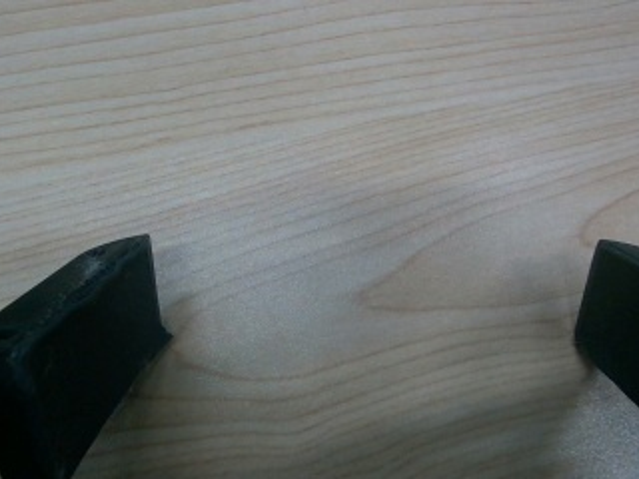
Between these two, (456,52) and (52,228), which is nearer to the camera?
(52,228)

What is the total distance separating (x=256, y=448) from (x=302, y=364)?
19mm

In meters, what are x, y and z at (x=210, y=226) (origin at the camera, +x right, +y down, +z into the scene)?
(-0.028, -0.003, 0.111)

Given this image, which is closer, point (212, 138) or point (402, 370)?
point (402, 370)

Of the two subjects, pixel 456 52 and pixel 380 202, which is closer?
pixel 380 202

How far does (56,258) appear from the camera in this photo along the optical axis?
10.8 centimetres

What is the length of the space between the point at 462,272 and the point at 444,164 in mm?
31

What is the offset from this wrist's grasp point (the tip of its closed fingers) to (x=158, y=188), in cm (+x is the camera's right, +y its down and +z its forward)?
(-5.5, -2.1, 0.3)

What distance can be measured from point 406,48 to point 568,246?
0.252 feet

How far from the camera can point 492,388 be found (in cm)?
9.1

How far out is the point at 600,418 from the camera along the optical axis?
0.090m

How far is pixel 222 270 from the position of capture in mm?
106

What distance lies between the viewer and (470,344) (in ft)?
0.313

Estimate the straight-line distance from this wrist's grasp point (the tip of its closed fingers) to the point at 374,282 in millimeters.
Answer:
10

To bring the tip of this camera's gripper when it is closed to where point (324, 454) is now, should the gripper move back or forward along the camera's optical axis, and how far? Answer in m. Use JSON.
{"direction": "back", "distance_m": 0.025}

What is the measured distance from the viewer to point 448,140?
4.69 inches

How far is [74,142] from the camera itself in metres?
0.121

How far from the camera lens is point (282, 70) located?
0.131 m

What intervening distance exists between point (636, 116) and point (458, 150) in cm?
5.5

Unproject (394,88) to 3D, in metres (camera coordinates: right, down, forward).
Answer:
(0.022, -0.045, 0.128)

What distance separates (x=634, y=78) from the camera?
0.129 metres

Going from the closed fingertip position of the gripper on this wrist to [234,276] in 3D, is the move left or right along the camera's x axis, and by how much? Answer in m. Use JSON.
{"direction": "left", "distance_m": 0.032}

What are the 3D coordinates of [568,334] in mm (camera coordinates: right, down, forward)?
(57, 22, 98)

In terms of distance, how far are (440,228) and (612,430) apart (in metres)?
0.057
